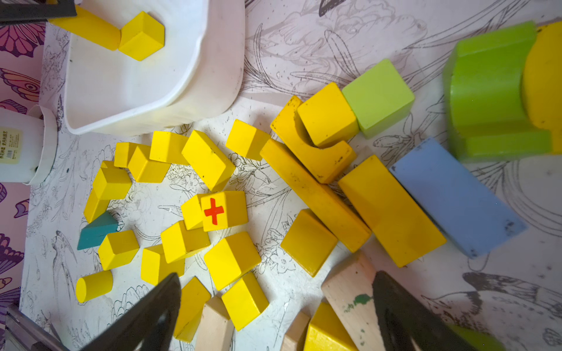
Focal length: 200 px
<question>How far off is the yellow cube at pixel (143, 31) from the hand's fingertips?
Options: 447 mm | 304 mm</question>
<answer>304 mm</answer>
<question>Fingertips to the yellow block at pixel (408, 235): how far?
Options: 46 mm | 83 mm</question>
<answer>83 mm</answer>
<question>How far to the left or right of where the gripper is pointing is the red cross at pixel (213, 211)?
Options: right: 54 mm | left: 54 mm</question>
<answer>left: 54 mm</answer>
<question>left/right distance from the fingertips to the blue block at pixel (477, 221)
Options: right: 106 mm | left: 106 mm</question>
<answer>right: 106 mm</answer>
